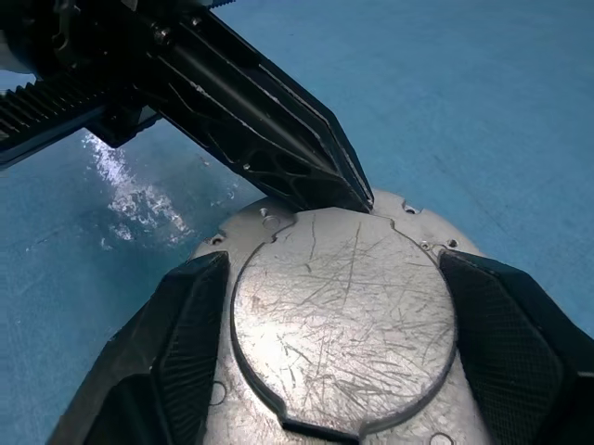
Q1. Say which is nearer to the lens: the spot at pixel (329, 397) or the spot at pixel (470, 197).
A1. spot at pixel (329, 397)

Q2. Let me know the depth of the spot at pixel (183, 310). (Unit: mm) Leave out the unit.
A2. 72

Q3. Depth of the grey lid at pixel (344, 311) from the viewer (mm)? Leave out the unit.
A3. 90

